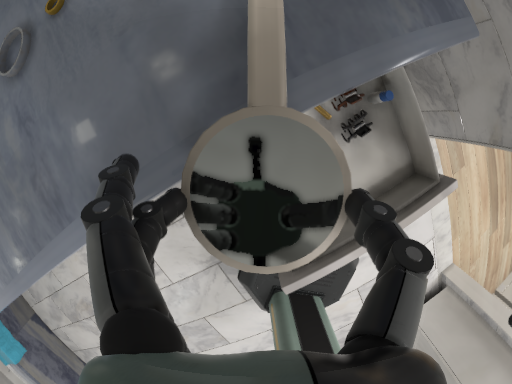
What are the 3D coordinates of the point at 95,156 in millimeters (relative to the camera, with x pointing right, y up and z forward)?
(-152, 34, 185)

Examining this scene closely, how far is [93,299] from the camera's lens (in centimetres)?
4.2

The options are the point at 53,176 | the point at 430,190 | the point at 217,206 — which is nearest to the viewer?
the point at 217,206

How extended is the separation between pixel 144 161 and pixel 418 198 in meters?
0.445

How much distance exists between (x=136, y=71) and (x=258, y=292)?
0.946 metres

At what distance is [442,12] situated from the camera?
151 mm

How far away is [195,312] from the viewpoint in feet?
4.192

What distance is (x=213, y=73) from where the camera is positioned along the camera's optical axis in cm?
17.2

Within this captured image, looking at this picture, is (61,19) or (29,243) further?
(29,243)

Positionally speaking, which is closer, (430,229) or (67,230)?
(67,230)

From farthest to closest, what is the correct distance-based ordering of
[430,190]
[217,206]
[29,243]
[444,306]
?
[444,306], [430,190], [29,243], [217,206]

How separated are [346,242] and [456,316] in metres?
1.530

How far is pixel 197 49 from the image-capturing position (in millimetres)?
165

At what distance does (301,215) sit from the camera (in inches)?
5.18

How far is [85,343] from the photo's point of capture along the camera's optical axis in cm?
140.3

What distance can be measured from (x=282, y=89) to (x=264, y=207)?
0.217 ft

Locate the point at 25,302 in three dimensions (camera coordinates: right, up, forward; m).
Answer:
(-2.179, -1.044, 1.268)

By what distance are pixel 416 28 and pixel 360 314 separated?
0.264 metres

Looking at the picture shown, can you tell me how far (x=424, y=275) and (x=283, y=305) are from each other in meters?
0.867

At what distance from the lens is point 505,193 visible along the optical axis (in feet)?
3.866

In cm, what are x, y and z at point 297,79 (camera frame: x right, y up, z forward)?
(3.4, 9.2, 17.6)

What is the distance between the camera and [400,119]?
393 mm

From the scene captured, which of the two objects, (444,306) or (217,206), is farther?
(444,306)
